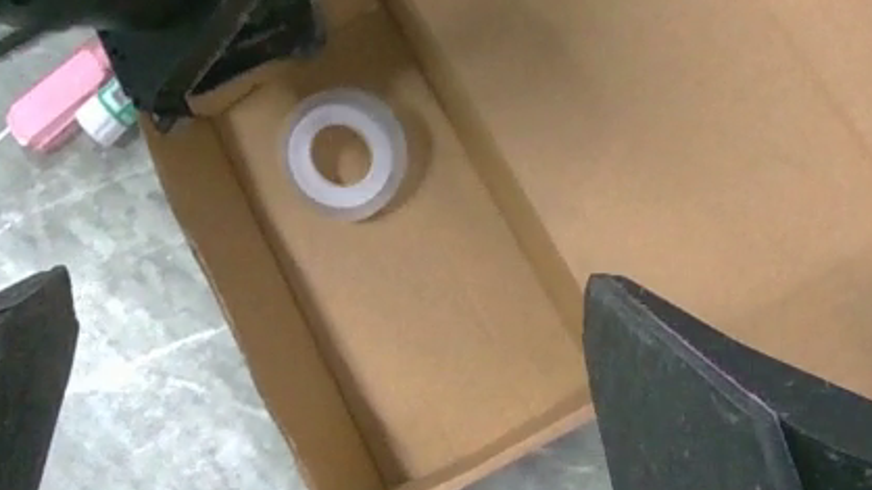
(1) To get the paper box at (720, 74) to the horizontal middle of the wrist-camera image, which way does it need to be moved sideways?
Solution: left
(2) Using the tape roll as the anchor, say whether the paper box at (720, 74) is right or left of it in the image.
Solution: right
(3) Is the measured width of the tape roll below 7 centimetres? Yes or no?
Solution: Yes
